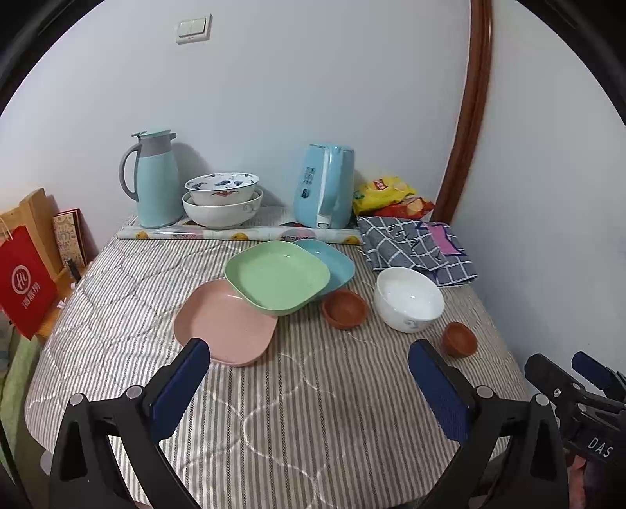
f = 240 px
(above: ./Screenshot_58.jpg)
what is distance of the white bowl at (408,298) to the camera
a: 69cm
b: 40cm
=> b
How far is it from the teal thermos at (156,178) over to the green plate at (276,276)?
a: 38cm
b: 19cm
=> a
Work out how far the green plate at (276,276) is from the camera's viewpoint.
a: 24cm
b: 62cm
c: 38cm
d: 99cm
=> c
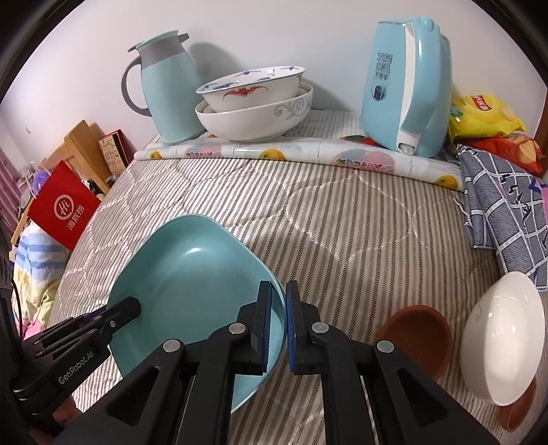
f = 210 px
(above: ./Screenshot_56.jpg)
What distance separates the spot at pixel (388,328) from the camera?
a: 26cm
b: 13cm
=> b
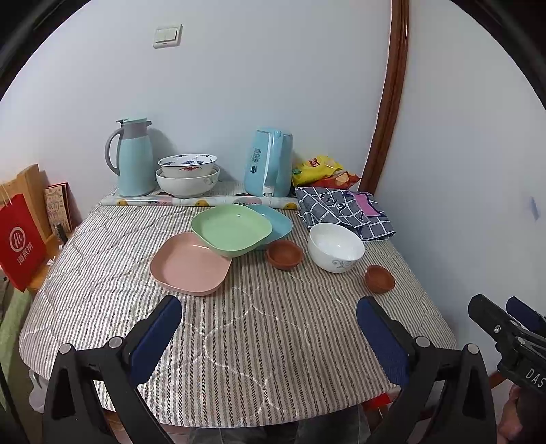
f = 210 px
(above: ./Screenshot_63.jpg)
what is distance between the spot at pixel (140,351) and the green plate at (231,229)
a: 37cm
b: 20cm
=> a
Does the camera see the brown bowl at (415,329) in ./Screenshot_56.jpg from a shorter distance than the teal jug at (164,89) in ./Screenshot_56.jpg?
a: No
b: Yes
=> b
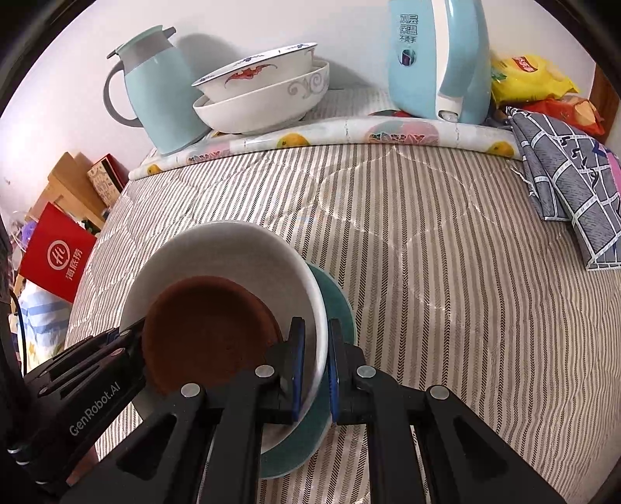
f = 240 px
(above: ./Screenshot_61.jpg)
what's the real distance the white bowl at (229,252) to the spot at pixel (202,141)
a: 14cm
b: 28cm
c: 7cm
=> b
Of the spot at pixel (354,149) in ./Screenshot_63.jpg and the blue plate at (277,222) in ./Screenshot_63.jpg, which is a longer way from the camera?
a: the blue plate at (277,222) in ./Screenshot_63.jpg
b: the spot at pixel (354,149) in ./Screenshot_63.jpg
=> b
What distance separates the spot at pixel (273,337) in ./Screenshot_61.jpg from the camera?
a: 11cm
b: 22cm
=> a
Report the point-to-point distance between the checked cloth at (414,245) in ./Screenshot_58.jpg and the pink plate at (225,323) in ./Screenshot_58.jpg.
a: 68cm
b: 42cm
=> b
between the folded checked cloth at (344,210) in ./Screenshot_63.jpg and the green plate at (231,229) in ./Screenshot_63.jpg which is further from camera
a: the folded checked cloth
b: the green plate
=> a
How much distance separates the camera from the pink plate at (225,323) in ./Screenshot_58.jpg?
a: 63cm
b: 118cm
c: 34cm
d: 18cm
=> c
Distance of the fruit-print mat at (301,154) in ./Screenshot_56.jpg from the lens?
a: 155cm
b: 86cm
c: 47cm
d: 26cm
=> d
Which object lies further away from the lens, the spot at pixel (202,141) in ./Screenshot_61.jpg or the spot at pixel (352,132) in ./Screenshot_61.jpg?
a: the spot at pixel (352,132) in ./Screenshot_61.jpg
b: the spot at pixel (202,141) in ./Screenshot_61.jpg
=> b
